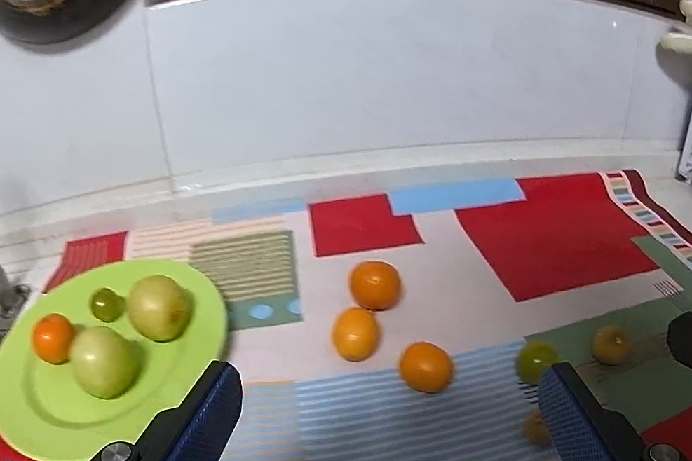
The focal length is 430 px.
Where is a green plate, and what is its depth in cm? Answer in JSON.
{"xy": [38, 406], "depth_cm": 22.0}
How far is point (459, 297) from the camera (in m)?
0.343
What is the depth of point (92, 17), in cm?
28.9
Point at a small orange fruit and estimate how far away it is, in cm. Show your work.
Position in the image: (373, 282)
Endpoints: (349, 285), (401, 285)
Size in the image = 401 - 349 = 52 px
Actual size: about 3.8 cm
Distance = focal length * actual size / size in the image = 430 * 3.8 / 52 = 31.4 cm
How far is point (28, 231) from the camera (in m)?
0.378
